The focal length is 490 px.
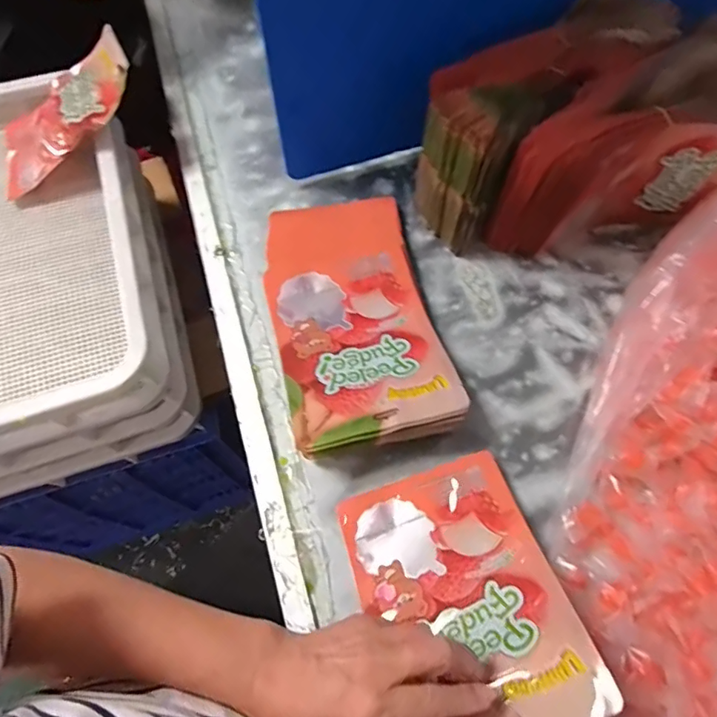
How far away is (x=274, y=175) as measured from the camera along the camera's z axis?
64.9cm

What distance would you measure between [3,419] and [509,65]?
0.602 m

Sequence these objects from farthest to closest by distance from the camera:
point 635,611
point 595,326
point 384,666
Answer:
point 595,326, point 635,611, point 384,666

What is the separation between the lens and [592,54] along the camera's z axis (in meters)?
0.500

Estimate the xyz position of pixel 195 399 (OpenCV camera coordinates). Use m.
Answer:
(-0.218, 0.055, 0.664)

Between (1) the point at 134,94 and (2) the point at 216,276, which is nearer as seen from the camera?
(2) the point at 216,276

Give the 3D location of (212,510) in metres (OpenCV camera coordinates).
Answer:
(-0.321, 0.336, 1.091)

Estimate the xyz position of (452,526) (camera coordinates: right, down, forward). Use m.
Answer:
(0.084, 0.151, 0.444)

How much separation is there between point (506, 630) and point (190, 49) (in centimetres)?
87.1

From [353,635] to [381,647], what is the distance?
0.021m

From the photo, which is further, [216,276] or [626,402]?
[216,276]

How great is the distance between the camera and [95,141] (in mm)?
611

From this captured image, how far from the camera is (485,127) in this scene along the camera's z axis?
458 millimetres

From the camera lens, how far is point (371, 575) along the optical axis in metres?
0.435

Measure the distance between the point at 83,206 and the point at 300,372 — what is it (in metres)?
0.389

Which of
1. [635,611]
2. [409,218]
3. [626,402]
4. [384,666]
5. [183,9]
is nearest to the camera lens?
[384,666]

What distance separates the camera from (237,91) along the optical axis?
722 mm

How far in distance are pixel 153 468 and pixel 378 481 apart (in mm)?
472

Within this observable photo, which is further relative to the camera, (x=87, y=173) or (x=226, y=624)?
(x=87, y=173)

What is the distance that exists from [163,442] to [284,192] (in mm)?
368

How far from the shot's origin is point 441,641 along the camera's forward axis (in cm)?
31.1

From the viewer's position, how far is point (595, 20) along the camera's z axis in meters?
0.513

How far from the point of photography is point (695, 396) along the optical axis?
0.448 m
